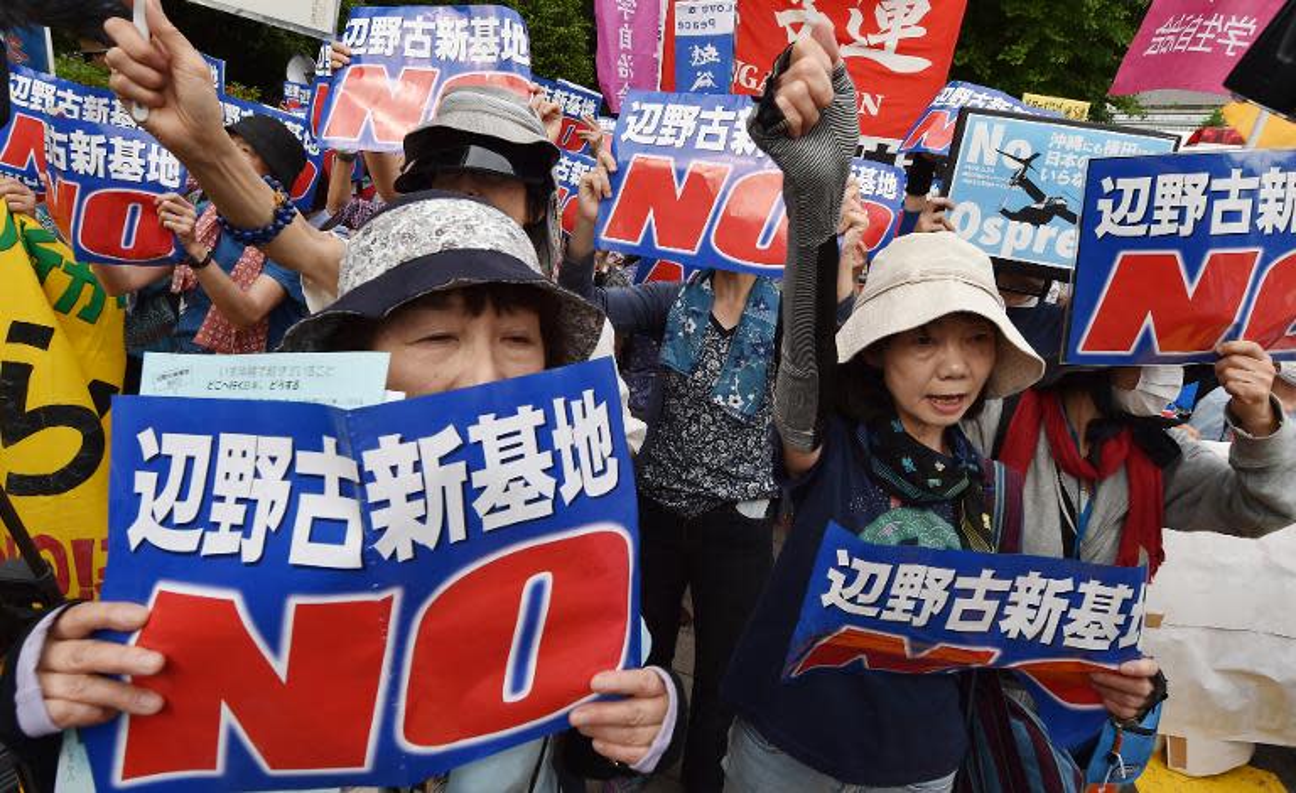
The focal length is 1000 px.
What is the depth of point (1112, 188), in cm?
123.8
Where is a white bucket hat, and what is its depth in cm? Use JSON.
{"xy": [935, 296], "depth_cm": 121.0}
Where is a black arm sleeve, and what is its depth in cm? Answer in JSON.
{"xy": [807, 248], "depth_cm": 107.1}
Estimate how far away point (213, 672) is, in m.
0.783
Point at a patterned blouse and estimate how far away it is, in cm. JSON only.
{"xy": [707, 441], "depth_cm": 176.4}
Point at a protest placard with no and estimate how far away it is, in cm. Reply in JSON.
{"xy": [971, 621], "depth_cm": 112.8}
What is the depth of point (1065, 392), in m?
1.386
